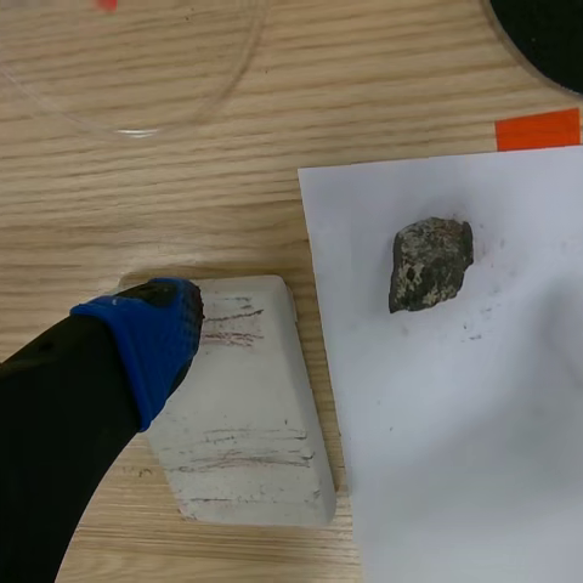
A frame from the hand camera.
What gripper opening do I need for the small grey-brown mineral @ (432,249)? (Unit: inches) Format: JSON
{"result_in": 0.7}

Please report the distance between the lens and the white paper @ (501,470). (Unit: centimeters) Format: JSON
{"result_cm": 17.2}

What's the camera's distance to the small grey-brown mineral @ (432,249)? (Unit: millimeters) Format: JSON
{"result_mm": 121}

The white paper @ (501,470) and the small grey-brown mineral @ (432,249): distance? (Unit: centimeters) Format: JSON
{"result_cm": 9.6}

